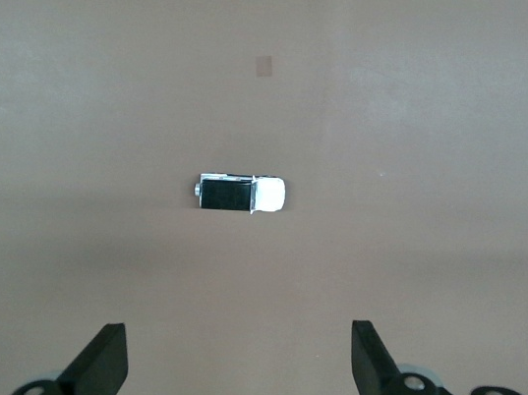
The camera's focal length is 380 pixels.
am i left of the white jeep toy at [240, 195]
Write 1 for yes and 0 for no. 0
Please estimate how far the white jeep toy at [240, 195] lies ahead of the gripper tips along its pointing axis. 385 millimeters in the pointing direction.
